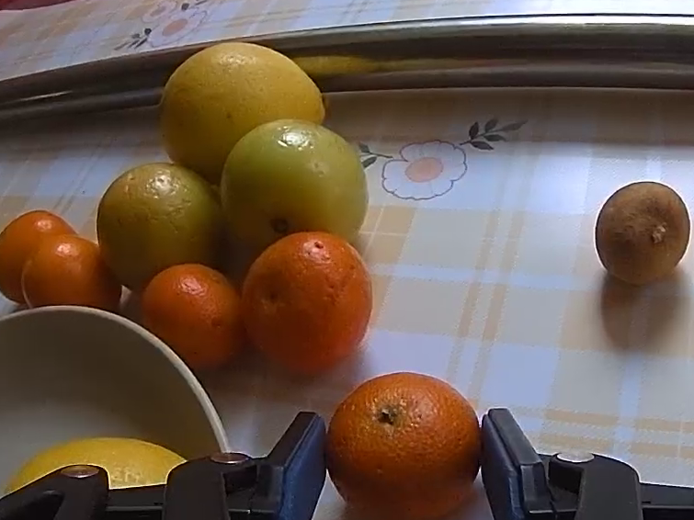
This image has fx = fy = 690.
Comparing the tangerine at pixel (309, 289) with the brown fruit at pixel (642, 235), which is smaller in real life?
brown fruit
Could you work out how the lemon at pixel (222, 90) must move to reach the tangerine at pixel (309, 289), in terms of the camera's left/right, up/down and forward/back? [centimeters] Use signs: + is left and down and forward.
(-3.8, +6.7, -4.5)
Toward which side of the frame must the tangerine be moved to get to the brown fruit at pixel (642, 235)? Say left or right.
right
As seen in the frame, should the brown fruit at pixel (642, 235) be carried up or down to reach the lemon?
up
